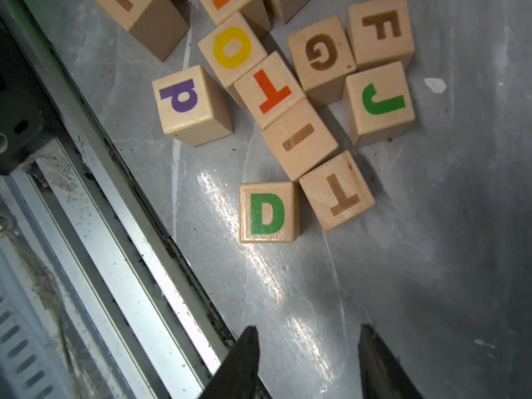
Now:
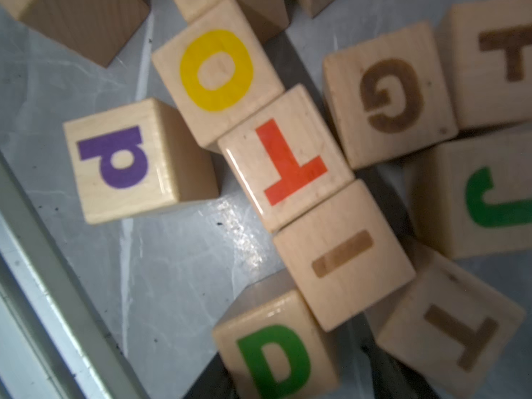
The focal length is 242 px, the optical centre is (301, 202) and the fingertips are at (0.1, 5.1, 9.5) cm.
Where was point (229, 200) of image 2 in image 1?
[239, 135]
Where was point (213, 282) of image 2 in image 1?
[230, 187]
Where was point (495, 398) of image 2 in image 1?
[414, 247]
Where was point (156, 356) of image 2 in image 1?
[195, 239]
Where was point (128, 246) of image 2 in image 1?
[176, 169]
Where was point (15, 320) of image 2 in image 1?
[104, 222]
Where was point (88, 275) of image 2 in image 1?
[151, 190]
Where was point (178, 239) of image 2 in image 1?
[208, 162]
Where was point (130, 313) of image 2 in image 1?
[178, 213]
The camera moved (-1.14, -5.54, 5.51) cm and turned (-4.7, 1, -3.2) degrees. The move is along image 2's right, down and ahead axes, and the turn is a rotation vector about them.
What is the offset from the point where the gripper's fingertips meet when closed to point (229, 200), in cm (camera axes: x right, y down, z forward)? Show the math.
Same point in image 1: (239, 135)
Lens distortion: small, but non-square pixels can throw off triangulation
Estimated depth ≈ 9.8 cm
Right of the camera = (x - centre x) · depth / focal length = (229 - 301) · 9.8 / 242 = -2.9 cm
Down from the camera = (y - centre y) · depth / focal length = (200 - 202) · 9.8 / 242 = -0.1 cm
From the fingertips = (right, down, depth) - fingertips = (-2.9, -0.1, 9.8) - (0.1, 5.1, 9.5) = (-3.0, -5.2, 0.3) cm
Would closing now pinch that exact spot? no
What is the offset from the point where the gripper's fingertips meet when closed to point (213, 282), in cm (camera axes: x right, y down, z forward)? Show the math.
Same point in image 1: (230, 187)
Lens distortion: small
Without the rotation = (230, 187) rotated by (4.7, -1, 3.2) degrees = (226, 163)
Parallax in y = 163 - 282 = -119 px
Pixels from centre = 163 - 202 = -39 px
Depth = (focal length · move down - pixels from centre · move ahead) / parallax = (242 · (-5.54) - (-39) · 5.51) / (-119) = (-1340.68 - (-214.89)) / (-119) = -1125.79 / (-119) = 9.5 cm
Right of the camera ≈ -3.5 cm
Down from the camera ≈ 2.9 cm
From the fingertips = (right, down, depth) - fingertips = (-3.5, 2.9, 9.5) - (0.1, 5.1, 9.5) = (-3.6, -2.2, 0.0) cm
Would closing now pinch that exact spot? no
